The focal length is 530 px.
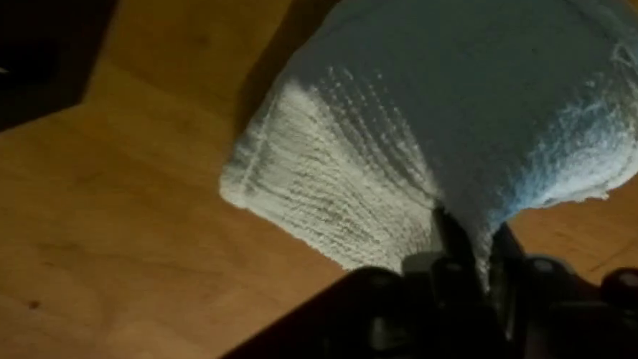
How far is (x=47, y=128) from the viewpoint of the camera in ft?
0.943

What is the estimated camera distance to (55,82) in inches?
9.71

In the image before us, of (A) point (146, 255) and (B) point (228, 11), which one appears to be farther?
(A) point (146, 255)

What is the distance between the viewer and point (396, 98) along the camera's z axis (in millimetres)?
166

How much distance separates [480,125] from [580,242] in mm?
161

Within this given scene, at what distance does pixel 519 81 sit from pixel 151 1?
182mm

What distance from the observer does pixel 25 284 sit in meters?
0.321

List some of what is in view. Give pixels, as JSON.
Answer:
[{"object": "cloth", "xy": [478, 62]}]

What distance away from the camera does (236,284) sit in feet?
1.015

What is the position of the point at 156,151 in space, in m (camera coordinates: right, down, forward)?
(-0.084, -0.015, 0.286)

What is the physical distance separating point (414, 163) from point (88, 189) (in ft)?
0.664

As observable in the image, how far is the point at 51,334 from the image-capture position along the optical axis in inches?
13.08

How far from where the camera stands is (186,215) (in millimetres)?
298

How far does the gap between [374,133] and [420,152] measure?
16 millimetres

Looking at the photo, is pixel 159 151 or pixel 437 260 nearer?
pixel 437 260

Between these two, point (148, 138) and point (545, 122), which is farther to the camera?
point (148, 138)

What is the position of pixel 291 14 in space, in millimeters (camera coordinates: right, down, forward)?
(-13, -80, 256)

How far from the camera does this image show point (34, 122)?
287 millimetres
